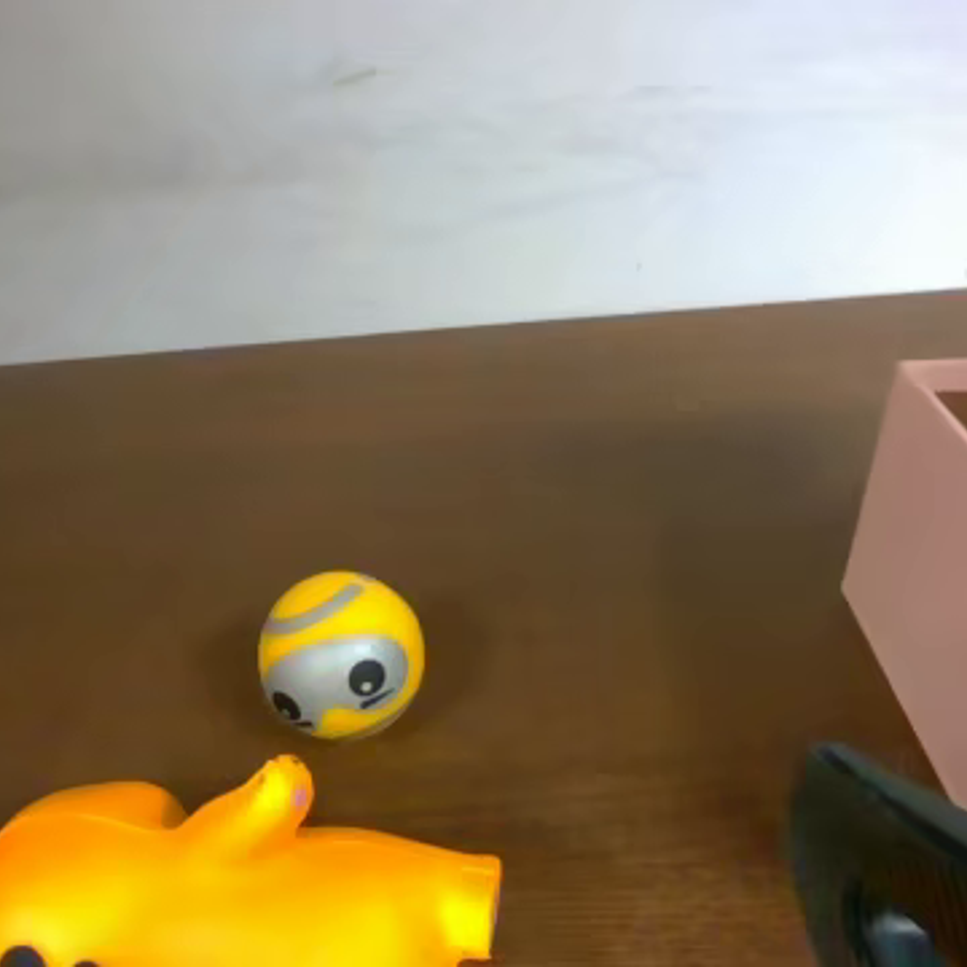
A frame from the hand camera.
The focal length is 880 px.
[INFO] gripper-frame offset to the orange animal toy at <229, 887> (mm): left by 37, then down by 113, then forward by 80
